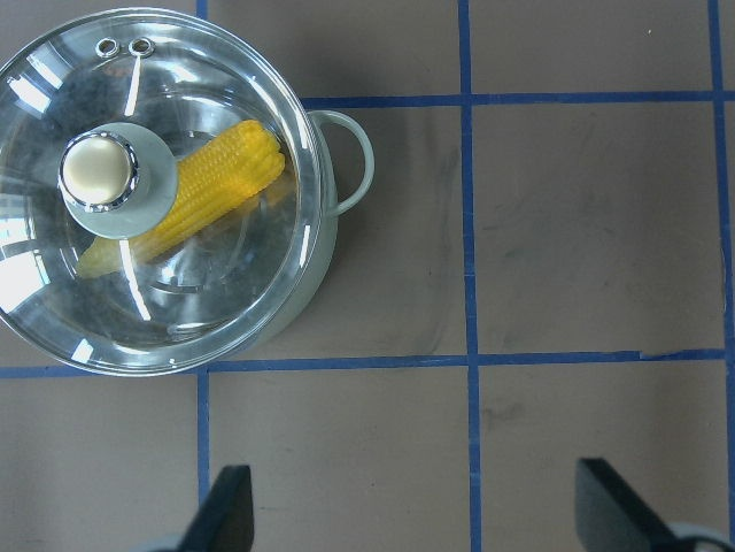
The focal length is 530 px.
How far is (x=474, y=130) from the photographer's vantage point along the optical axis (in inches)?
19.09

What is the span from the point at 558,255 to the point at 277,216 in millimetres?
254

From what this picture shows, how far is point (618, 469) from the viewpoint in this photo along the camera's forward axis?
1.569 feet

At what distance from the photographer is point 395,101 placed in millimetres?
485

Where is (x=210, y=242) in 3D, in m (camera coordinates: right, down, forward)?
(-0.132, -0.024, 0.426)

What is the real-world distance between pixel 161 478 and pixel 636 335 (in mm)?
448

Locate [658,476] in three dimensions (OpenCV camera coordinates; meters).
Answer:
(0.257, 0.185, 0.478)

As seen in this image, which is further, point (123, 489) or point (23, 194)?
point (123, 489)

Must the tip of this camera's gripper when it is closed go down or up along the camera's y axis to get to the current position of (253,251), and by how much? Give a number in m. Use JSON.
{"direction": "up", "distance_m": 0.077}

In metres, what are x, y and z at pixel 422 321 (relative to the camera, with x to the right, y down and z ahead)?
(0.043, 0.044, 0.480)

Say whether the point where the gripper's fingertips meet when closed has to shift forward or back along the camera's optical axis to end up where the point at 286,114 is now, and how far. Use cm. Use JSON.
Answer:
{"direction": "forward", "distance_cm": 19.3}

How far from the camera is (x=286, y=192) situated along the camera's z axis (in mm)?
417

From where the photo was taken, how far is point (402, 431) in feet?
1.566

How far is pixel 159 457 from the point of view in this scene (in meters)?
0.474

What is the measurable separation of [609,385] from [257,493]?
1.086 feet

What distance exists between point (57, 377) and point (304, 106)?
331 mm

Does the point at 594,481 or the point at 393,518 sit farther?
the point at 393,518

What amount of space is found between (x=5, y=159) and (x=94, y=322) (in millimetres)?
127

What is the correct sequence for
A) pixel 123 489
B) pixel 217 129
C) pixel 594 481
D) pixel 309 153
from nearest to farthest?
pixel 594 481, pixel 309 153, pixel 217 129, pixel 123 489

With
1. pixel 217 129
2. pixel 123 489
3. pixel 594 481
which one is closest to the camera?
pixel 594 481

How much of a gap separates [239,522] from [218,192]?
11.79 inches

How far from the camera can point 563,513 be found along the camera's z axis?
18.77 inches

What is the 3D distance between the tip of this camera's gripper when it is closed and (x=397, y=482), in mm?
342

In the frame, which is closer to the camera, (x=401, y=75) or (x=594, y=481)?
(x=594, y=481)

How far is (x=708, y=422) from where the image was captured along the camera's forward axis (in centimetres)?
48.0

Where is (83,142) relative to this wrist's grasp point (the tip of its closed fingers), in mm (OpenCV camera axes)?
(-170, -131, 130)

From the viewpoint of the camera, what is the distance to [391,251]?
481 millimetres
